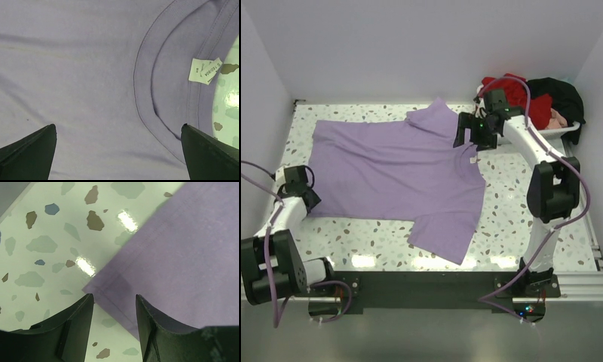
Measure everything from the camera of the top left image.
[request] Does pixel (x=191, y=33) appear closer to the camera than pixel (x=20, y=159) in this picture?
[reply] No.
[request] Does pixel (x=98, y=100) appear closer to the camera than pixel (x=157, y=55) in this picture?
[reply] No.
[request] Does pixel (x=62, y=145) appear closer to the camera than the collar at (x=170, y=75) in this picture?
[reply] No.
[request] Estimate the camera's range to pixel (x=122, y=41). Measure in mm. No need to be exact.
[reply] 247
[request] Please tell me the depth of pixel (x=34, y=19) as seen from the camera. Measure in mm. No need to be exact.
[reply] 281
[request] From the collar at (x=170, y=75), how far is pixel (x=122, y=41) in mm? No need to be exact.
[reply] 66
